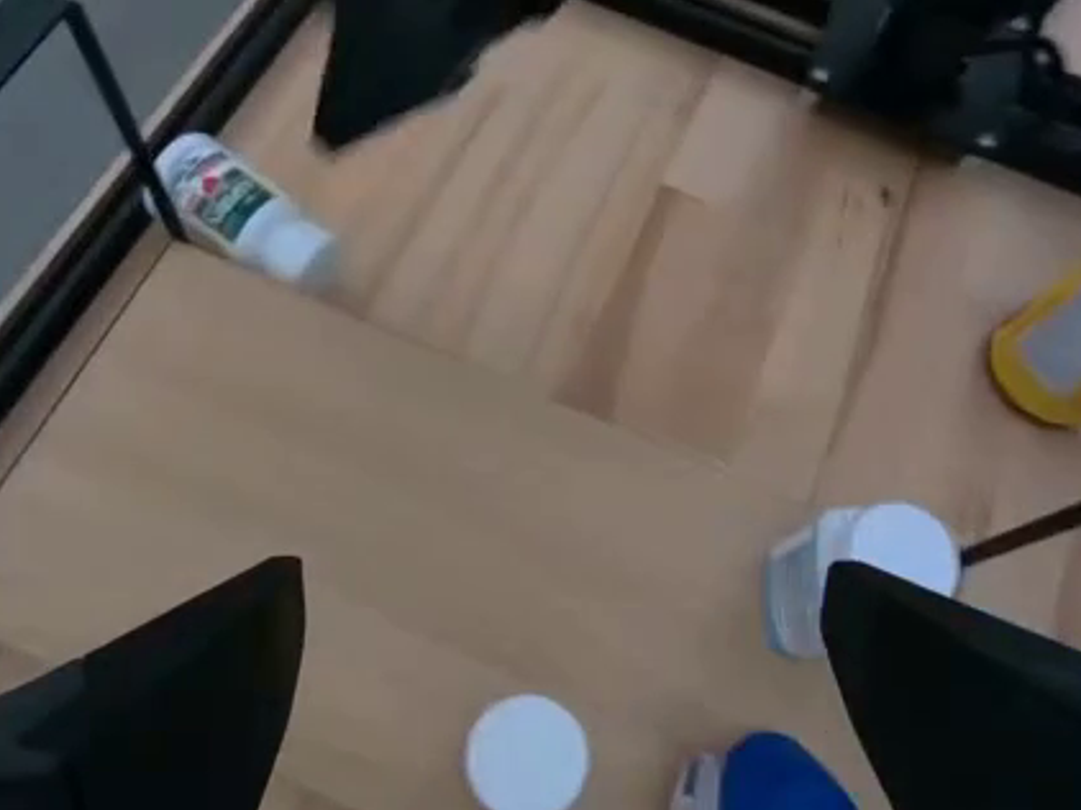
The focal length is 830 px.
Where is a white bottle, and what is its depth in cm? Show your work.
Position in the image: (247, 221)
Edge pixels: (218, 251), (272, 186)
Apparent size = √((272 − 218)² + (251 − 186)²) = 85 px
Physical size ≈ 4.2 cm
Depth = focal length × physical size / apparent size = 830 × 4.2 / 85 = 41.0 cm
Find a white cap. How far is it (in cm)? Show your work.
Position in the image: (526, 744)
Edge pixels: (467, 758), (587, 758)
Apparent size = 587 − 467 = 120 px
Physical size ≈ 3.8 cm
Depth = focal length × physical size / apparent size = 830 × 3.8 / 120 = 26.3 cm
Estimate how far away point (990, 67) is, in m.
0.51
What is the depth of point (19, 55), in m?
0.27
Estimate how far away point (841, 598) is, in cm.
10.4
